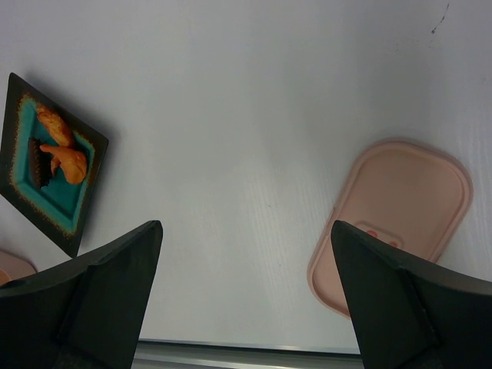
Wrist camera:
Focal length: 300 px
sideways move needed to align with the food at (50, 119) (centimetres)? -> The sideways correction needed to align the end effector with the food at (50, 119) is 26.1 cm left.
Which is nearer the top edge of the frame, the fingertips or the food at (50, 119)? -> The food at (50, 119) is closer to the top edge than the fingertips.
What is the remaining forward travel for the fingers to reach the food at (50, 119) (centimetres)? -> For the fingertips to be even with the food at (50, 119), the arm must advance 24.4 cm.
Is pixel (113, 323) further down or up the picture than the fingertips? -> Pixel (113, 323) is further down in the picture.
